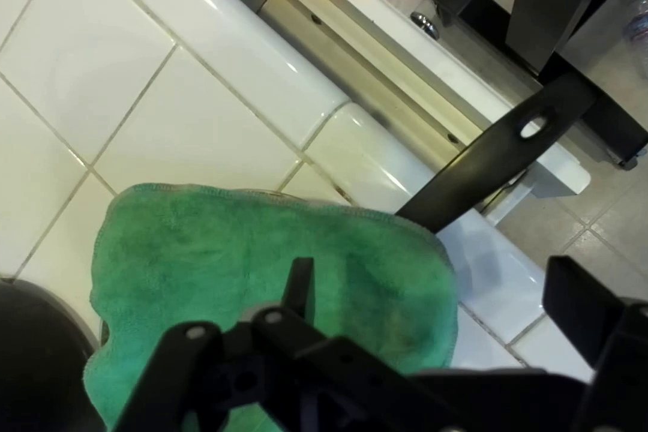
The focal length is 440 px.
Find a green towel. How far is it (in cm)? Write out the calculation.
Position in the image: (227, 270)
Opposite edges: (96, 312), (443, 247)
Apparent size = √((443 - 96)² + (312 - 247)²) = 353 px
Real size ≈ 15.9 cm
Depth = focal length × real size / apparent size = 440 × 15.9 / 353 = 19.8 cm
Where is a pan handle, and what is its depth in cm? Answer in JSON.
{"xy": [491, 162], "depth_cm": 18.8}
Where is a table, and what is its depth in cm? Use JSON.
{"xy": [203, 125], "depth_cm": 27.8}
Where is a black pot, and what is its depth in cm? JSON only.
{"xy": [17, 360], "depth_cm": 25.3}
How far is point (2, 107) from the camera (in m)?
0.32
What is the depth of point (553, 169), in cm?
27.2
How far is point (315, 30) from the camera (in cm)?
44.0
